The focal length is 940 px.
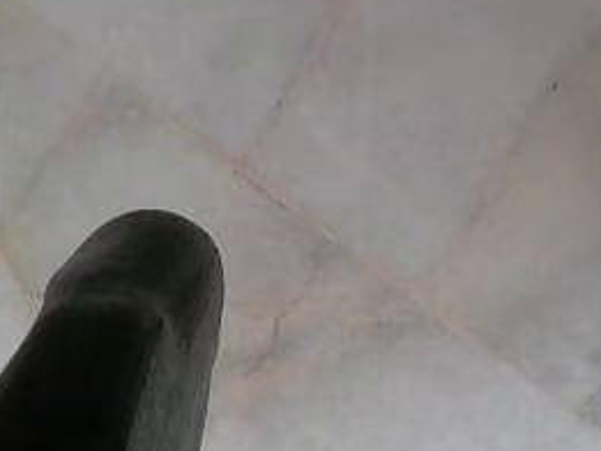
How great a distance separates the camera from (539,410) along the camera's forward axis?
1.951ft

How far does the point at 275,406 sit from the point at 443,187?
0.182 m

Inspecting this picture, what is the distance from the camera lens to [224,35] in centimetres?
59.4

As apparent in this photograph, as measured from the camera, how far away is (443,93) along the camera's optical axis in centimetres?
57.8

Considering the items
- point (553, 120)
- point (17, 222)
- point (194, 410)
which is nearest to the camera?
point (194, 410)

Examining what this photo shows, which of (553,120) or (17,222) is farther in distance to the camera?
(17,222)

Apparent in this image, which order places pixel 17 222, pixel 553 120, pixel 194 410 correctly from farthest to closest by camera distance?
pixel 17 222 → pixel 553 120 → pixel 194 410

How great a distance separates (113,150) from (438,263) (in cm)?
22.2

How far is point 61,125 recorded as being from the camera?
619 mm

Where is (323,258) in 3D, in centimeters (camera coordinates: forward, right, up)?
(60.5, 1.6, -2.1)

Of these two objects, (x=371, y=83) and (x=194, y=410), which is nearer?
(x=194, y=410)

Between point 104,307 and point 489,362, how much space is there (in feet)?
1.776

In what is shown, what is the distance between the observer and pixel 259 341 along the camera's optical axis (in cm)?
61.8

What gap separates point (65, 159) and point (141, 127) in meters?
0.055

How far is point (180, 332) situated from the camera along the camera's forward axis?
0.274 ft

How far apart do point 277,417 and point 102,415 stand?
56.7 centimetres

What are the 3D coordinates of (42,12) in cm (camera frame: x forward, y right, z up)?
(61.0, -16.4, 13.6)

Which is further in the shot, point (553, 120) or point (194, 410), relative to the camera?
point (553, 120)

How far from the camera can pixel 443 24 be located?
572mm

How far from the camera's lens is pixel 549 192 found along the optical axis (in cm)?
57.6

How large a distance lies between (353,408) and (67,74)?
28.4 centimetres

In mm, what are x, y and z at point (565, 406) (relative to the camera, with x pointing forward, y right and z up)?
(592, 171, -117)

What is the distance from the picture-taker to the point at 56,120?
0.619 metres
